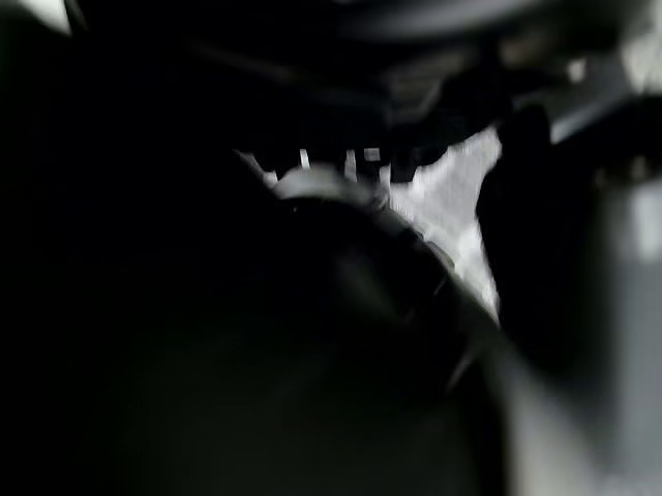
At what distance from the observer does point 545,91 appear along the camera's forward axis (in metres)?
0.067

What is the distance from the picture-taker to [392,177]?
11.9cm

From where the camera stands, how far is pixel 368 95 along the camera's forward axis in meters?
0.057

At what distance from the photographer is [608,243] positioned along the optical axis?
0.134 ft

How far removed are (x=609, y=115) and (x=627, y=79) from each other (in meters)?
0.028

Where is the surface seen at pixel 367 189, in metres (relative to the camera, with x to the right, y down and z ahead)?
(0.007, -0.021, 0.090)

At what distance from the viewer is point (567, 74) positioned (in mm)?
64

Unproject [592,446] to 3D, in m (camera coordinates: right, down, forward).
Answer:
(0.034, 0.025, 0.042)

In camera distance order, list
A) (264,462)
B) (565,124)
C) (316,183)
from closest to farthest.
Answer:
(264,462), (565,124), (316,183)

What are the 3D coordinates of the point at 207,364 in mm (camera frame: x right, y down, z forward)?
(-19, 14, 44)

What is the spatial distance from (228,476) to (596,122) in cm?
10.5

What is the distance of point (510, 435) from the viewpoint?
40 mm

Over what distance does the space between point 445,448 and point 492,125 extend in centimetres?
6.4

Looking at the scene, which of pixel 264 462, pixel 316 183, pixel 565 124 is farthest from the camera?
pixel 316 183

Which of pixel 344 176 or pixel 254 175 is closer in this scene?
pixel 254 175

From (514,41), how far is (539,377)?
0.062m

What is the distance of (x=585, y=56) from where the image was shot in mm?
63

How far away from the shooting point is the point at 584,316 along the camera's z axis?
43mm

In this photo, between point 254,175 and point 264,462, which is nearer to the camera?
point 264,462

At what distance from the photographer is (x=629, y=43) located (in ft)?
0.270

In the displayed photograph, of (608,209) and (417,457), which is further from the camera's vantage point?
(608,209)

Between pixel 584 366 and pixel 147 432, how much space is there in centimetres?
5.8

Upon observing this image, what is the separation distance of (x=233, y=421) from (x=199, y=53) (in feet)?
0.186
